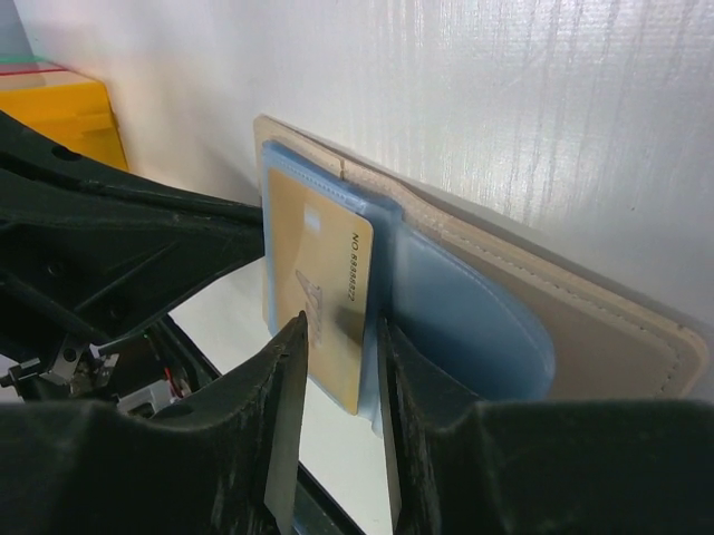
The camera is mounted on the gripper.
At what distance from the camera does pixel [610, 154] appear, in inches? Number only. 3.1
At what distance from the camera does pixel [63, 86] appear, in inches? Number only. 12.1
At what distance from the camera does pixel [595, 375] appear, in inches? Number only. 3.8
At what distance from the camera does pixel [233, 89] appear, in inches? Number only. 7.0
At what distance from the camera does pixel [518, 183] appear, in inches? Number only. 3.7
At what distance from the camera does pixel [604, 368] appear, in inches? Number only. 3.7
